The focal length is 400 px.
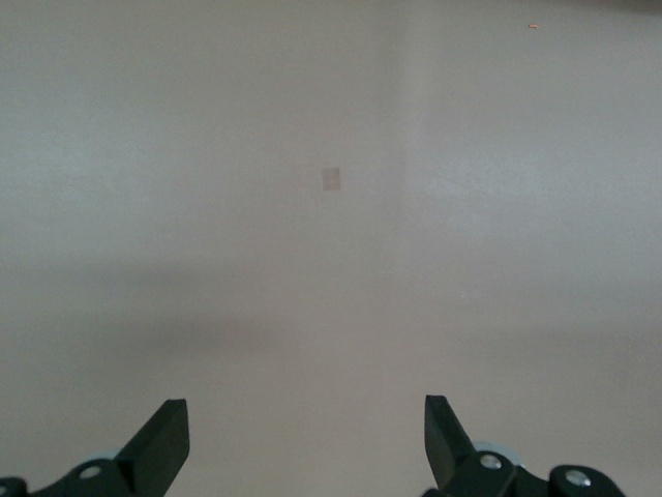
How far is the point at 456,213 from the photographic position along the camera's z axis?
1.819 ft

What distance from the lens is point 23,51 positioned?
51.4 cm

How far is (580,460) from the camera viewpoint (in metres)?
0.594

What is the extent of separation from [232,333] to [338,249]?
189 millimetres

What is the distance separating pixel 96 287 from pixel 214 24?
0.385 metres

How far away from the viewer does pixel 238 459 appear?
1.883 feet

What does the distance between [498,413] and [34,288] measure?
0.675 metres

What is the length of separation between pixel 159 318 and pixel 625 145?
2.267ft

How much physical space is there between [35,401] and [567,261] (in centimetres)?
77.3

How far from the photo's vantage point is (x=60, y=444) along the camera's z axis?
561 mm

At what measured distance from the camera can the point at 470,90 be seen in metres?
0.540

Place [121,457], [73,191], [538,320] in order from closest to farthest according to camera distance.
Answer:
1. [121,457]
2. [73,191]
3. [538,320]

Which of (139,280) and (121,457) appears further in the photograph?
(139,280)

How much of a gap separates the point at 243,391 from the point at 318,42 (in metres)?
0.487

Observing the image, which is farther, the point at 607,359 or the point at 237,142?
the point at 607,359

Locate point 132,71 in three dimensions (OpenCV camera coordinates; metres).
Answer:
(-0.264, -0.237, 0.522)

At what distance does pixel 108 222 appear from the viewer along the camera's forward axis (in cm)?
53.8

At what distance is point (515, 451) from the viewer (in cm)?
58.9

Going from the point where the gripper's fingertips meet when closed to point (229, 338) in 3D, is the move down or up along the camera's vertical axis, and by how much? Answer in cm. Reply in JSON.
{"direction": "down", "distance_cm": 5.6}

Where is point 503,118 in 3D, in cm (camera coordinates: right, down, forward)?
(23.1, -18.4, 54.5)

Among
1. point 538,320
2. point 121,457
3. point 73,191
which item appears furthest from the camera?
point 538,320

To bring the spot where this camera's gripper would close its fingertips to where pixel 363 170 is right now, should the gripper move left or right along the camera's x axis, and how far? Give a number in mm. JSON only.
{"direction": "right", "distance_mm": 50}

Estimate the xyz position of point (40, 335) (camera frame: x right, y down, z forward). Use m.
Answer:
(-0.404, 0.114, 0.547)

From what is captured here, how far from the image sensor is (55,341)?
548 millimetres

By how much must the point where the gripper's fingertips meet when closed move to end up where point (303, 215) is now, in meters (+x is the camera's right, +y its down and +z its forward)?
(-0.031, -0.113, 0.382)

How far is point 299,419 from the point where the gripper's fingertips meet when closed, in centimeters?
44.6
